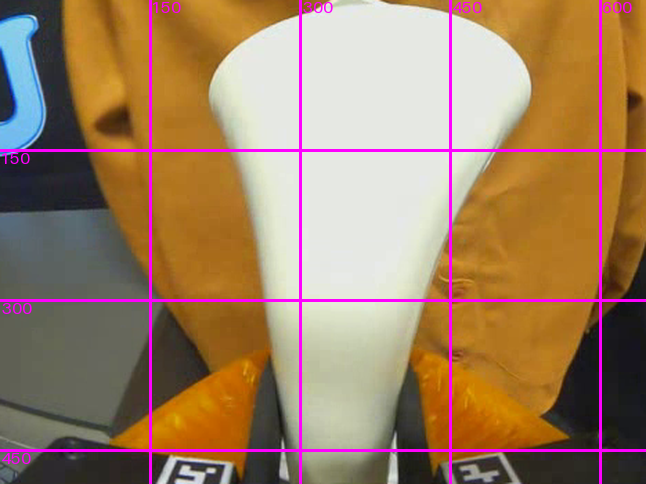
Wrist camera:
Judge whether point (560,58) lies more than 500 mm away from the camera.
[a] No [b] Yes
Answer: a
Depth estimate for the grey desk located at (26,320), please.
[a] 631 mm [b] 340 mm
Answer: b
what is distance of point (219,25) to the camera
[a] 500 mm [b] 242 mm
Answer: b
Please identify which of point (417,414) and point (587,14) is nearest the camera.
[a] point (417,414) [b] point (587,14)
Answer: a
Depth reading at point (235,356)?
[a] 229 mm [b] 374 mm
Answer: b
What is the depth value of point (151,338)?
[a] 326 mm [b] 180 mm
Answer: a
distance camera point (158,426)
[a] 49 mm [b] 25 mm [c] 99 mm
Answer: c
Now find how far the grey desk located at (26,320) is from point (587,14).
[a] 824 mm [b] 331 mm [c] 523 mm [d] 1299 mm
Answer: c
